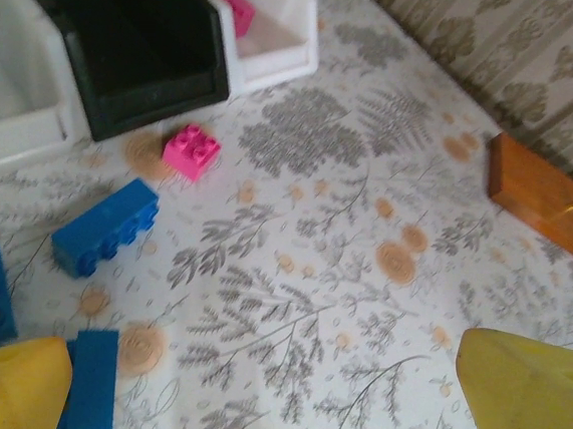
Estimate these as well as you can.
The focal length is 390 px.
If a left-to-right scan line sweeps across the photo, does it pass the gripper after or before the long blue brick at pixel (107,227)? After.
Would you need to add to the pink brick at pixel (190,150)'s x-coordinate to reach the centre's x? Yes.
